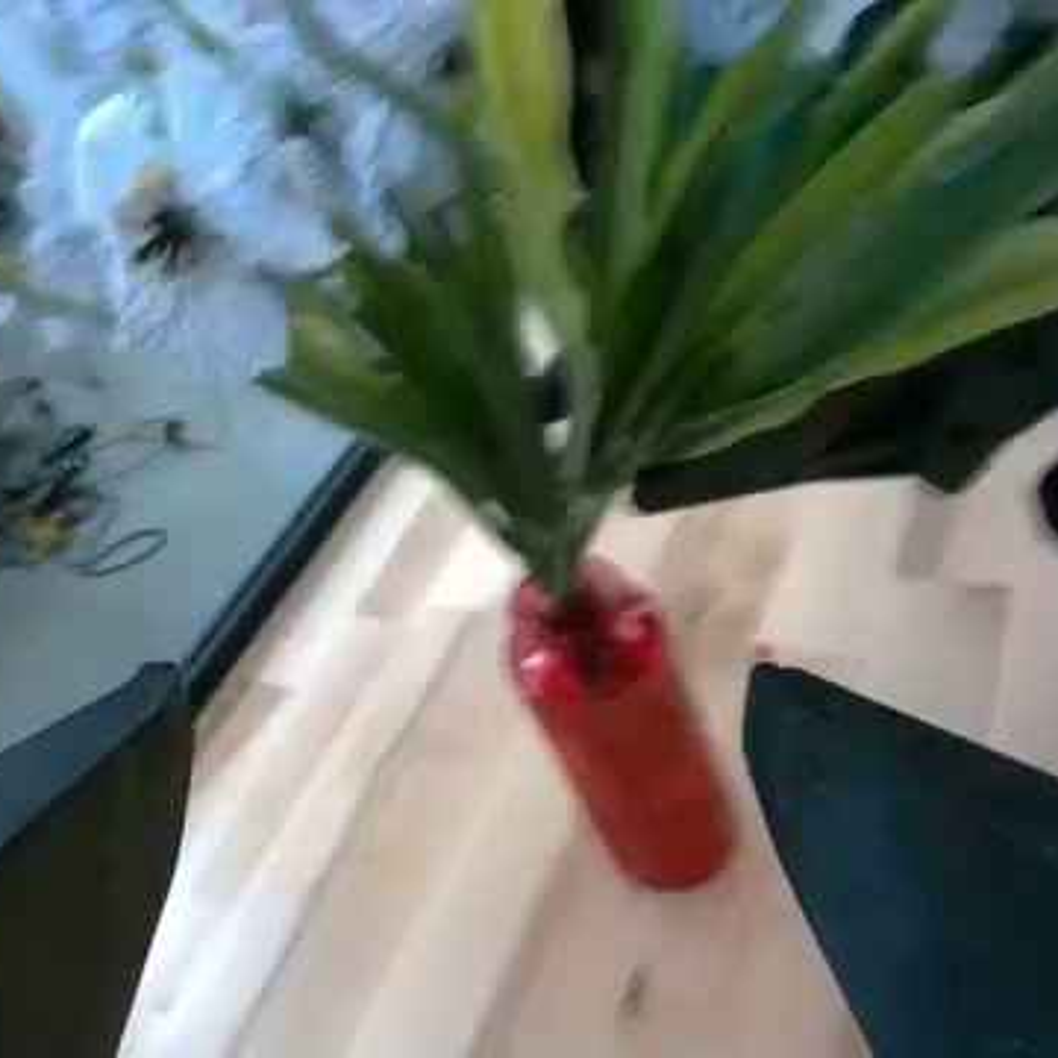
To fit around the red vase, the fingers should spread 2 inches.
